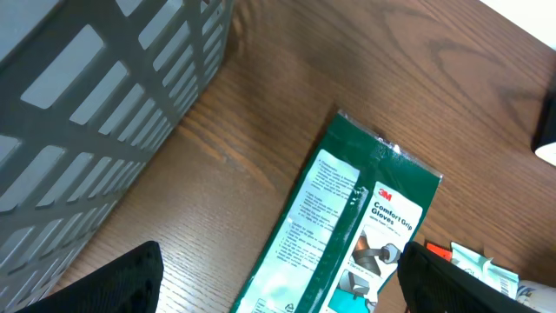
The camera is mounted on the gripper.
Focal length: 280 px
The camera sees the spot at pixel (135, 197) at a depth of 27.1 centimeters.
Going straight from the spot at pixel (468, 204) to the spot at pixel (439, 227) covers 4.8 centimeters.
The estimated depth of the spot at pixel (409, 163) from the camera is 30.5 centimeters.
Of the spot at pixel (468, 204) and the spot at pixel (282, 234), the camera is closer to the spot at pixel (282, 234).
The spot at pixel (395, 211) and the spot at pixel (135, 197) sit about 26.0 centimeters from each other.
The spot at pixel (386, 98) appears at a camera distance of 32.9 centimeters.
Relative to the camera, the spot at pixel (395, 211) sits at a depth of 28.8 centimeters.
In the real scene, the spot at pixel (409, 163) and the spot at pixel (282, 234) are separated by 15.6 centimeters, point to point.
